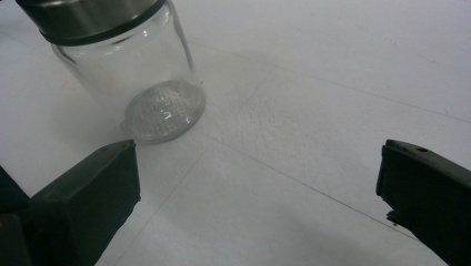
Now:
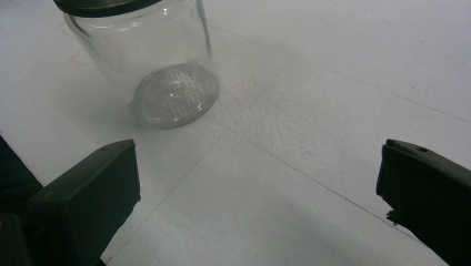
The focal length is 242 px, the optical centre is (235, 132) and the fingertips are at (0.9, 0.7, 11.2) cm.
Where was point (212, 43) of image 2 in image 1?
[194, 59]
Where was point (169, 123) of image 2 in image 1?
[159, 138]
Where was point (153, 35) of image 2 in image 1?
[136, 56]
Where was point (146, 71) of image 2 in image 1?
[134, 91]
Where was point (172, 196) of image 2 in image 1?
[164, 208]
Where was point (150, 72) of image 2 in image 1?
[139, 92]
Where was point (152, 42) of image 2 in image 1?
[136, 63]
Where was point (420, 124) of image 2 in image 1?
[397, 120]
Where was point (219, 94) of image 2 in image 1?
[205, 107]
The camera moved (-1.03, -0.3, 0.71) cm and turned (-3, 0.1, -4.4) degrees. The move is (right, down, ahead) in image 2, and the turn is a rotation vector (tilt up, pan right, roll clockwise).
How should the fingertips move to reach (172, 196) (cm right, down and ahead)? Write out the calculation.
Same point in image 1: (164, 208)
Lens distortion: small
With the camera's turn undone = (164, 208) rotated by (3, -0.1, 4.4) degrees = (159, 189)
Shift in x = 159 − 172 = -13 px
Pixels from centre = 159 − 235 = -76 px
Depth = (focal length × move right − pixels from centre × move ahead) ÷ shift = (242 × (-1.03) − (-76) × 0.71) ÷ (-13) = (-249.26 − (-53.96)) ÷ (-13) = -195.3 ÷ (-13) = 15.0 cm
Right of the camera = (x − centre x) × depth ÷ focal length = (172 − 235) × 15.0 ÷ 242 = -3.9 cm
Down from the camera = (y − centre y) × depth ÷ focal length = (196 − 132) × 15.0 ÷ 242 = 4.0 cm
From the fingertips = (right, down, depth) − fingertips = (-3.9, 4.0, 15.0) − (0.9, 0.7, 11.2) = (-4.8, 3.3, 3.8) cm
If I closed now, would that point be between the fingertips? no
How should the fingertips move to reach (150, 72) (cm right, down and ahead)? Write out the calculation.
Same point in image 1: (139, 92)
Lens distortion: small
With the camera's turn undone = (139, 92) rotated by (3, -0.1, 4.4) degrees = (141, 71)
Shift in x = 141 − 150 = -9 px, too small to triangulate
Depth by eye ≈ 14.6 cm
Right of the camera = (x − centre x) × depth ÷ focal length = (150 − 235) × 14.6 ÷ 242 = -5.1 cm
Down from the camera = (y − centre y) × depth ÷ focal length = (72 − 132) × 14.6 ÷ 242 = -3.6 cm
From the fingertips = (right, down, depth) − fingertips = (-5.1, -3.6, 14.6) − (0.9, 0.7, 11.2) = (-6.0, -4.3, 3.4) cm
If I closed now, would that point be between the fingertips? no
